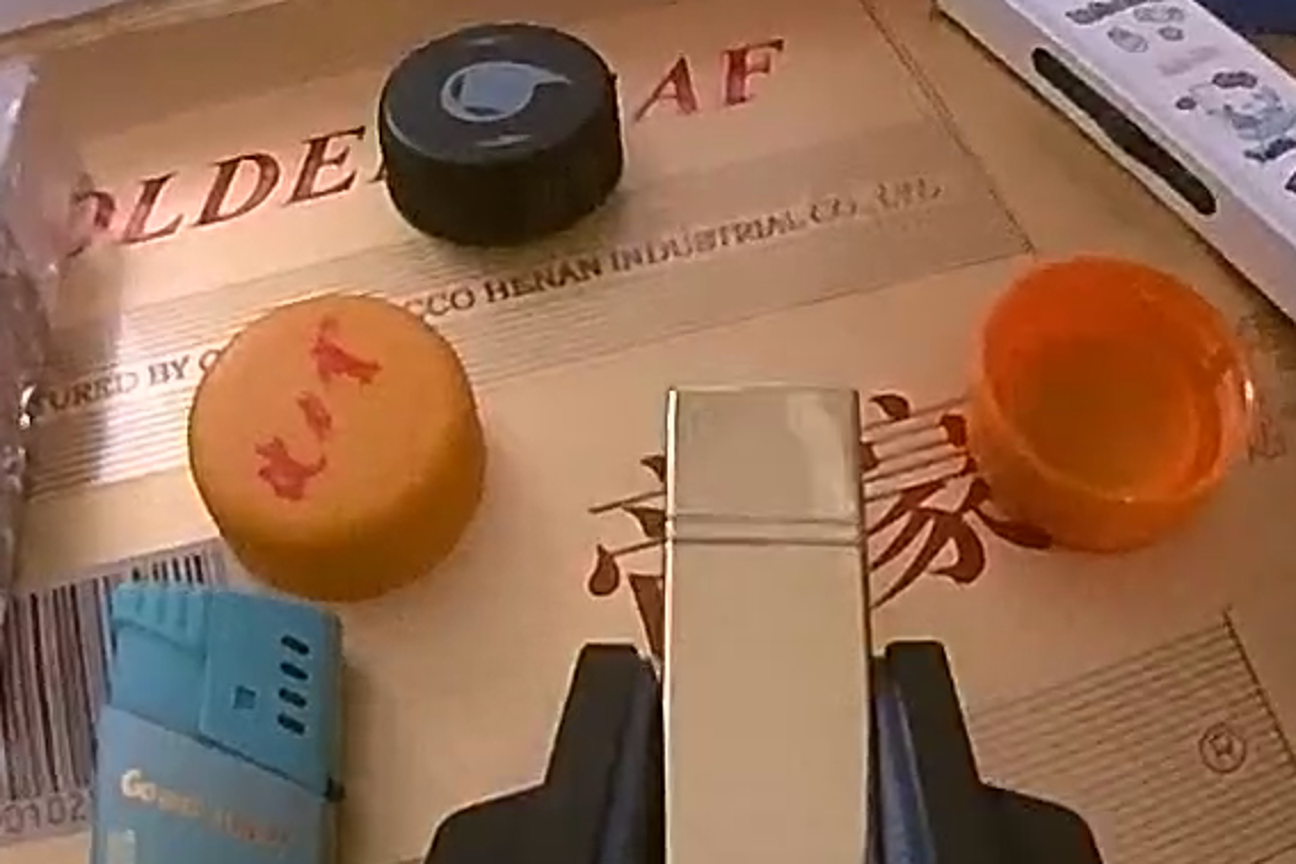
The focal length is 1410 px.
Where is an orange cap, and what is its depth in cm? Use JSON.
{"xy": [334, 444], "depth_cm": 13.0}
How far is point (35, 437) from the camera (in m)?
0.143
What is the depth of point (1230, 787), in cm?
12.8
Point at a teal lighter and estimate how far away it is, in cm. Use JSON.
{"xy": [211, 796], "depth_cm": 10.6}
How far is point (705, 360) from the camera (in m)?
0.154
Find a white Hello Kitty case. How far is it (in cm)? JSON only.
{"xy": [1194, 122], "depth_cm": 16.7}
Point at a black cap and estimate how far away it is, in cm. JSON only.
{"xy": [501, 129], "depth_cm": 16.0}
